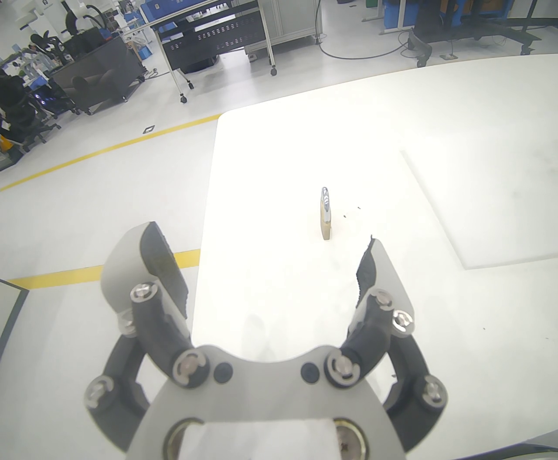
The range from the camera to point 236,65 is 2.8 m.
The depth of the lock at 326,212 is 0.2 m.
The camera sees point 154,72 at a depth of 3.6 m.
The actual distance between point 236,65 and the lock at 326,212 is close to 3.5 m.
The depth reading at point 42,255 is 1.5 m.
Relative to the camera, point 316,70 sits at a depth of 2.2 m.
